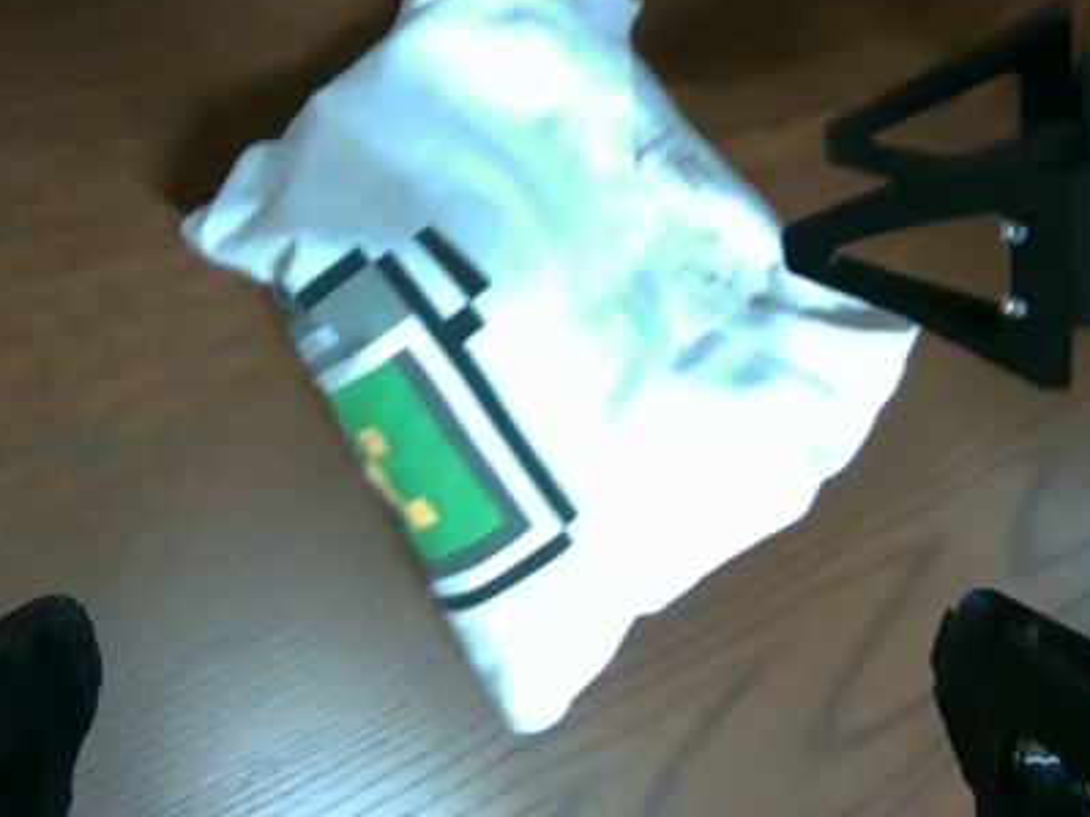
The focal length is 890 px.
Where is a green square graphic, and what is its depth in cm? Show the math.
Position in the image: (424, 479)
Edge pixels: (367, 372), (468, 551)
Span in pixels = sqrt((468 - 367)^2 + (551 - 372)^2) = 206 px
Real span ≈ 6.0 cm
Distance = focal length * real span / span in pixels = 890 * 6.0 / 206 = 25.9 cm
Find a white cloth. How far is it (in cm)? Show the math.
Position in the image: (607, 392)
Edge pixels: (338, 81), (735, 554)
Span in pixels = sqrt((735 - 338)^2 + (554 - 81)^2) = 618 px
Real span ≈ 21.0 cm
Distance = focal length * real span / span in pixels = 890 * 21.0 / 618 = 30.2 cm
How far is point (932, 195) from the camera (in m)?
0.222
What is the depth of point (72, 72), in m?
0.284
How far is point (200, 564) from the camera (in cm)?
28.3
